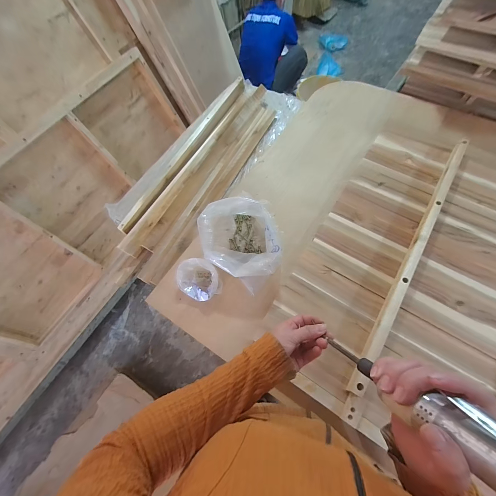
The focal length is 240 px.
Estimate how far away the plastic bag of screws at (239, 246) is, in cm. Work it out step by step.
Edges: (204, 209), (278, 267)
True size: about 22.9 cm
Size in pixels = sqrt((278 - 204)^2 + (267 - 209)^2) = 94 px
Distance = focal length * true size / size in pixels = 240 * 22.9 / 94 = 58.5 cm
